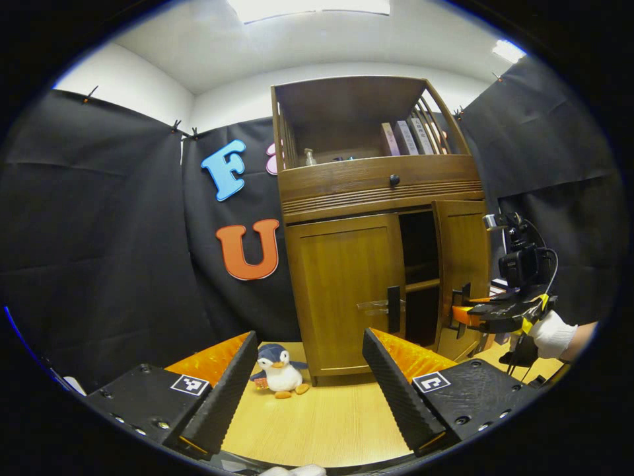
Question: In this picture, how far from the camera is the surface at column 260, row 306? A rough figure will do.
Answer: Around 92 cm.

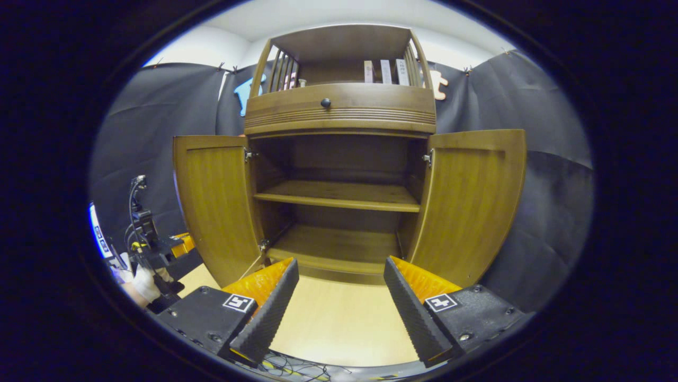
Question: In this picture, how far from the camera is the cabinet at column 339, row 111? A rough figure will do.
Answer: Around 39 cm.

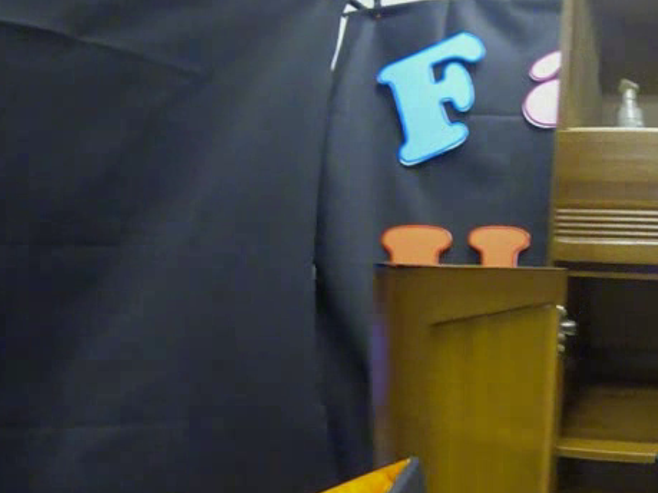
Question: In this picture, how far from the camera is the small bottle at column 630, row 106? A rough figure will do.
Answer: Around 61 cm.

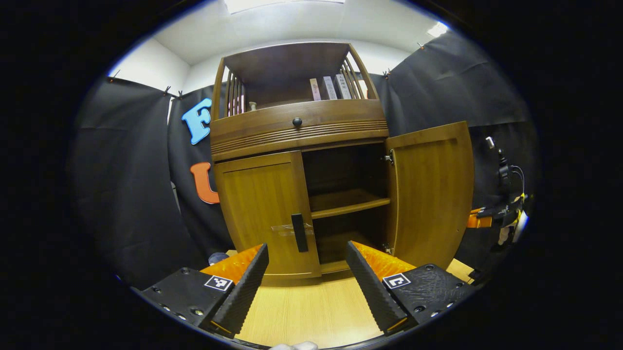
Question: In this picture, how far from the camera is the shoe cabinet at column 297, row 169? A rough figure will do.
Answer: Around 41 cm.

